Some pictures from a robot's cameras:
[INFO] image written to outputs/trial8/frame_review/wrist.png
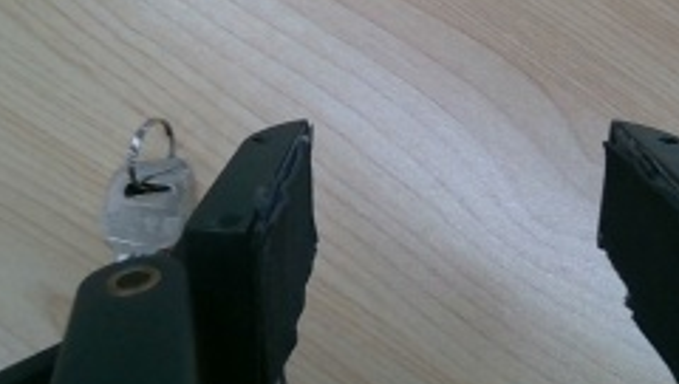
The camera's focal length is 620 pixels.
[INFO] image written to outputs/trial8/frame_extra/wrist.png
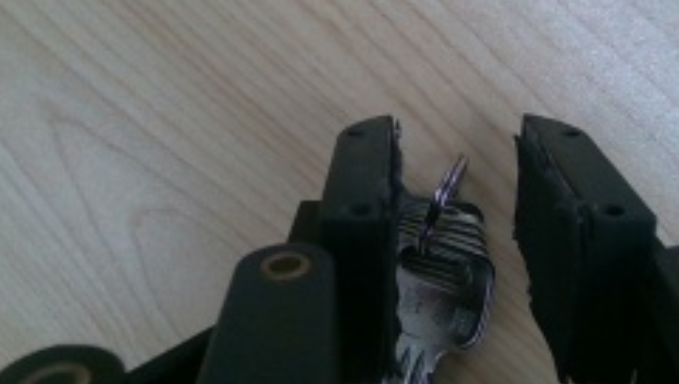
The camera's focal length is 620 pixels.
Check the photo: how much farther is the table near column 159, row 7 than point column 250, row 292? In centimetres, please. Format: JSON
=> {"answer_cm": 6.4}
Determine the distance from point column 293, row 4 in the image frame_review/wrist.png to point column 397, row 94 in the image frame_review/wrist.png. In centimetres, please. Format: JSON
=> {"answer_cm": 4.6}
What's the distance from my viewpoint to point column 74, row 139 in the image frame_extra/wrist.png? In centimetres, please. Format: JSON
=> {"answer_cm": 14.0}
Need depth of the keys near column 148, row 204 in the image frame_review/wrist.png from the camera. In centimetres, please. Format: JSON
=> {"answer_cm": 18.1}
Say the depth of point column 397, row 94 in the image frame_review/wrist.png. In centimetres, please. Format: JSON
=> {"answer_cm": 18.5}
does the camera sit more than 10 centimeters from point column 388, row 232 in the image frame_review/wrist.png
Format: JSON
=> {"answer": true}
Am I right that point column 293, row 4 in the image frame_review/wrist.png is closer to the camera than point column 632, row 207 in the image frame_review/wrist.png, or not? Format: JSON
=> {"answer": false}
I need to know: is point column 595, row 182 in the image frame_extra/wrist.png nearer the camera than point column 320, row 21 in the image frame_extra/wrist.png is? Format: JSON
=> {"answer": true}
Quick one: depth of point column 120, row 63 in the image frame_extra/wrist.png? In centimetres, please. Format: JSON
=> {"answer_cm": 13.5}
